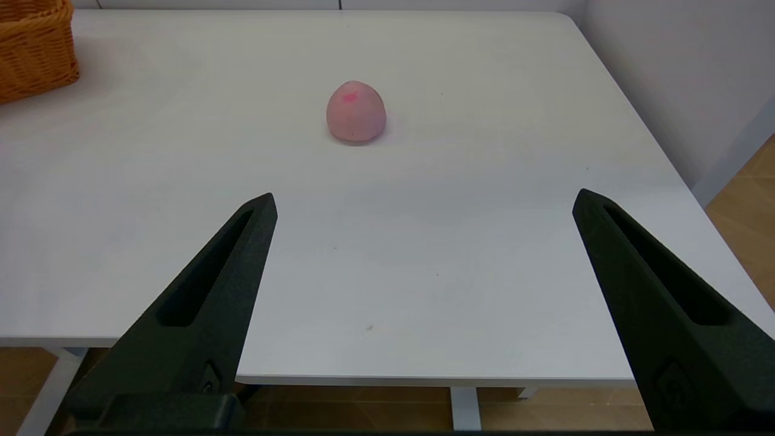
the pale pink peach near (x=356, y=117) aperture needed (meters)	0.06
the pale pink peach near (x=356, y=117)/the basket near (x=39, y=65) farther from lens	basket
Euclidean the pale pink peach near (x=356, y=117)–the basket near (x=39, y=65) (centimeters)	39
